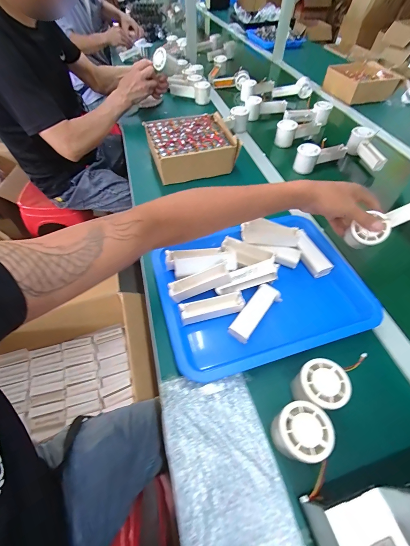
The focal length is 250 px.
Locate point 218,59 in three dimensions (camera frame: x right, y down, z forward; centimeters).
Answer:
(6.5, -100.7, 117.8)

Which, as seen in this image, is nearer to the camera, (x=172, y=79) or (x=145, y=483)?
(x=145, y=483)

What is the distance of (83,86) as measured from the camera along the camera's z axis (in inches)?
58.70

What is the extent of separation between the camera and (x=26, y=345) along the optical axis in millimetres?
879

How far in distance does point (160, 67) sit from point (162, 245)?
78.1 centimetres

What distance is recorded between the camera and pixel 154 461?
1.736 feet

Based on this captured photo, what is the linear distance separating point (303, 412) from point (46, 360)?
941 mm

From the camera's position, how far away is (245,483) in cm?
29.1

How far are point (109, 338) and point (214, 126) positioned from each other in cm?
81.3

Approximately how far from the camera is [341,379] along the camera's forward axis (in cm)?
30.8

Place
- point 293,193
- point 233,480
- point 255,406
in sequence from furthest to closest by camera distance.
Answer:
point 293,193 → point 255,406 → point 233,480

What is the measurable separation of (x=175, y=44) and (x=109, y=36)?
392 mm

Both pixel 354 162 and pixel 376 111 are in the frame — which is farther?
pixel 376 111

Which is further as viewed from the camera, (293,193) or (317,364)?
(293,193)

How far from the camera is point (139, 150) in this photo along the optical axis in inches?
36.69

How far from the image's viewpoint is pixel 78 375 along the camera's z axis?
871 mm

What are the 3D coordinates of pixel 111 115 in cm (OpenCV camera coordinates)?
(-30.8, -51.9, 82.3)

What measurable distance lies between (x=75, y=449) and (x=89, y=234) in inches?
17.24

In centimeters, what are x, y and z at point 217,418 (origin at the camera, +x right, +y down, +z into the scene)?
(1.7, 19.2, 32.8)

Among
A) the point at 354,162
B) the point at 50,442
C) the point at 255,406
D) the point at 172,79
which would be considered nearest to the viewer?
the point at 255,406

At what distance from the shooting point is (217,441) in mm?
314

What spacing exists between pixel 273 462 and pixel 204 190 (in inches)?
14.14

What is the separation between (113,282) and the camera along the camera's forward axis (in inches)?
30.82
